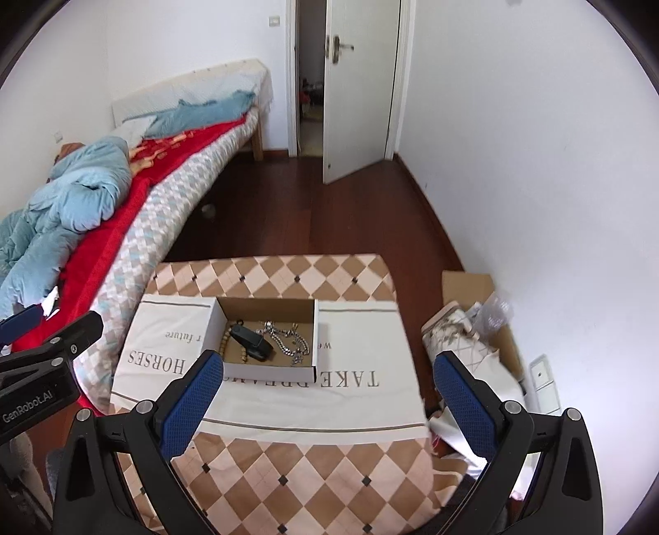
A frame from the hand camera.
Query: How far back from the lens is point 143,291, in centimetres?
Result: 56.0
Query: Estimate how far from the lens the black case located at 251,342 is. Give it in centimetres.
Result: 38.5
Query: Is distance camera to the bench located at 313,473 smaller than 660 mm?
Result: Yes
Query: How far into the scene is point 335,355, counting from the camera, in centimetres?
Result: 42.7
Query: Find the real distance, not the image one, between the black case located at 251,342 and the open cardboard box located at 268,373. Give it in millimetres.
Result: 58
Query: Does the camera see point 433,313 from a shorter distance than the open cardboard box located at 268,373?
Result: No
